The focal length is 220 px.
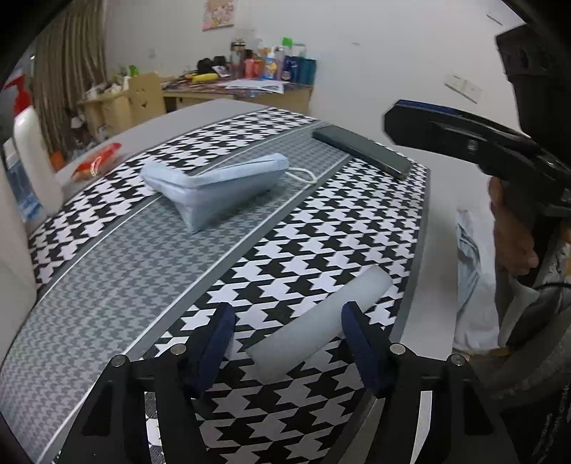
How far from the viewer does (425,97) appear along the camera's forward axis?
64.5cm

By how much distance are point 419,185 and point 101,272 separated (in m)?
0.39

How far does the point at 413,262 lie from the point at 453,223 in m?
0.13

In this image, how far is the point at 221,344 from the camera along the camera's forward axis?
91 millimetres

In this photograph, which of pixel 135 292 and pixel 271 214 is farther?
pixel 271 214

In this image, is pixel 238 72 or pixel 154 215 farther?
pixel 238 72

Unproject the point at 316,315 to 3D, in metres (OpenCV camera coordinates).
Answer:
(0.017, 0.040, 0.125)

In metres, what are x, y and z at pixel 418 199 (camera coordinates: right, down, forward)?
(0.170, -0.063, 0.242)

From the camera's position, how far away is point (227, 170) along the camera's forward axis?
13.7cm

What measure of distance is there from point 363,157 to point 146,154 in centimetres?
30.3

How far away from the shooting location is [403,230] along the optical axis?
19.5 cm

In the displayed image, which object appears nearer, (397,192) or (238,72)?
(397,192)

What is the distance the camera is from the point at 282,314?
127 mm

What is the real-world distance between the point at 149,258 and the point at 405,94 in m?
1.08

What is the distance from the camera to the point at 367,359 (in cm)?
7.7

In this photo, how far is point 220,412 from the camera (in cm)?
8.5

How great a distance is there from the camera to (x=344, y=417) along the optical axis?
8.9cm
